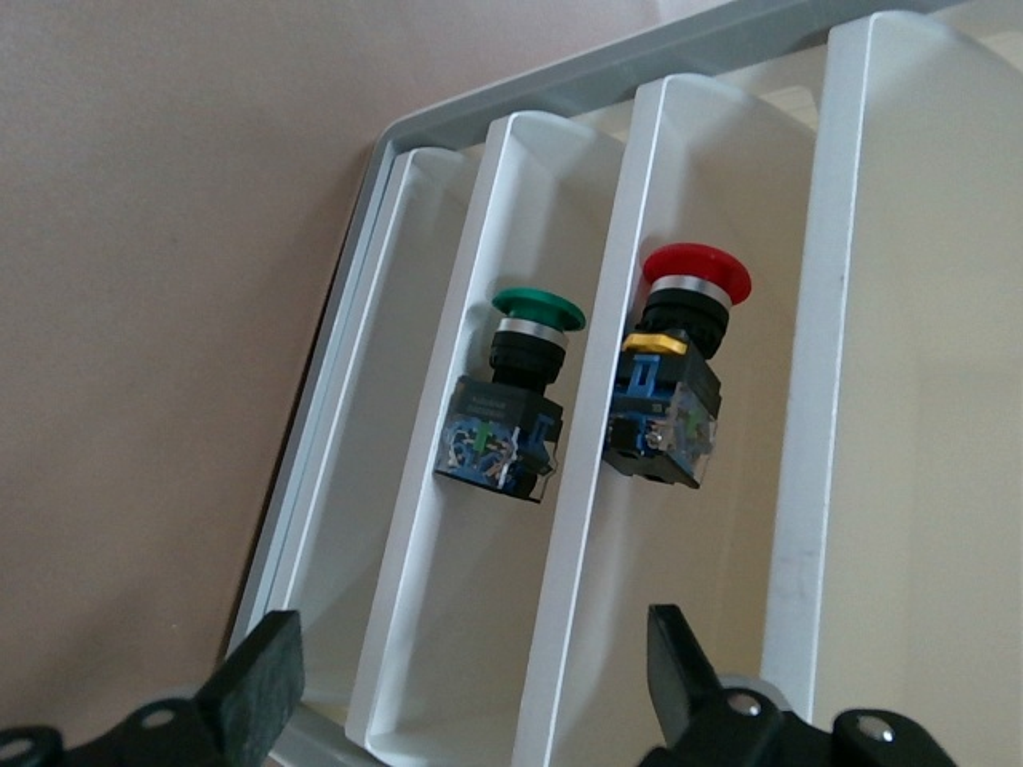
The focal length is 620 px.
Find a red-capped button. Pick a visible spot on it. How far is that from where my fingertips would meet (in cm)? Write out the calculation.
Where the fingertips would meet: at (477, 624), depth ≈ 16.4 cm
Red-capped button: at (688, 259), depth ≈ 20.0 cm
Forward = object depth - fingertip depth = 20.0 - 16.4 = 3.6 cm
Right of the fingertips ≈ 6.6 cm
Down from the fingertips ≈ -10.5 cm
Distance = √(forward² + right² + down²) = √(3.6² + 6.6² + (-10.5)²) = 12.9 cm
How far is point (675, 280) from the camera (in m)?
0.199
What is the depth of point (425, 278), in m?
0.309
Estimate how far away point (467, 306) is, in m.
0.242
